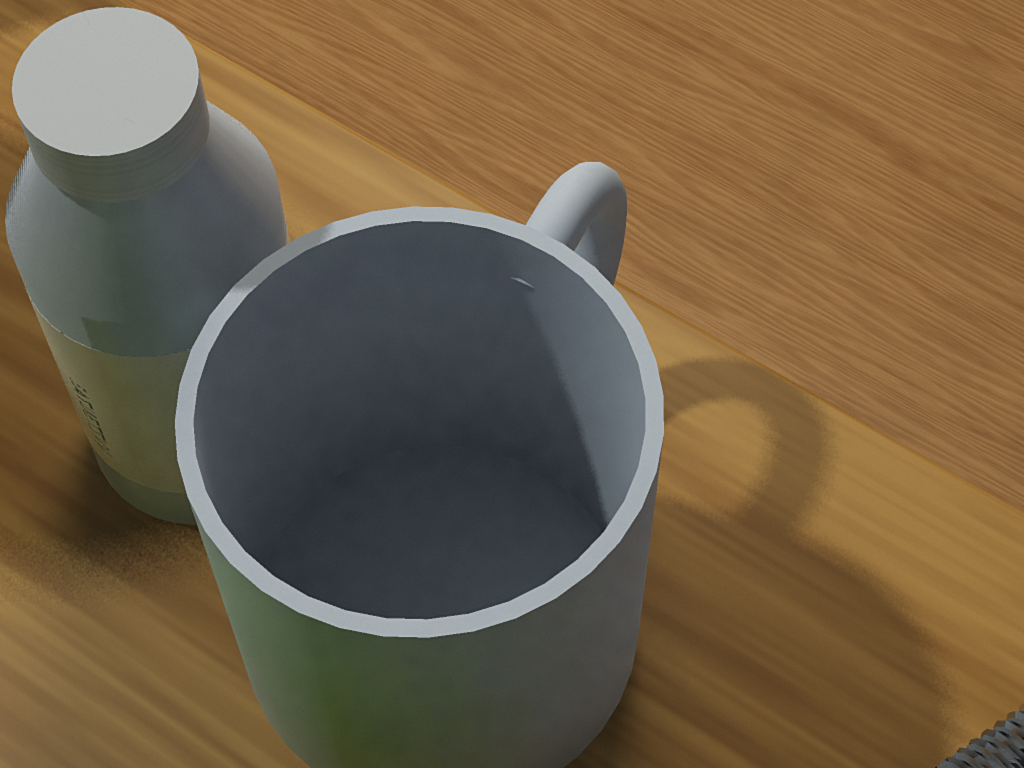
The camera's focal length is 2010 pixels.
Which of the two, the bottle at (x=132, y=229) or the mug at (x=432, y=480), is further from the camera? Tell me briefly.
The mug is further.
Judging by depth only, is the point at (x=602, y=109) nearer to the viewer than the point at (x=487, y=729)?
No
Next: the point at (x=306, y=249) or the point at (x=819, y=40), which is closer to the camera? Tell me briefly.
Should be the point at (x=306, y=249).
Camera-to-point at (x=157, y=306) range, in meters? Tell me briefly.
0.342 metres.
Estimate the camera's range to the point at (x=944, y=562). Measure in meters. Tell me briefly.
Estimated at 0.409 metres.
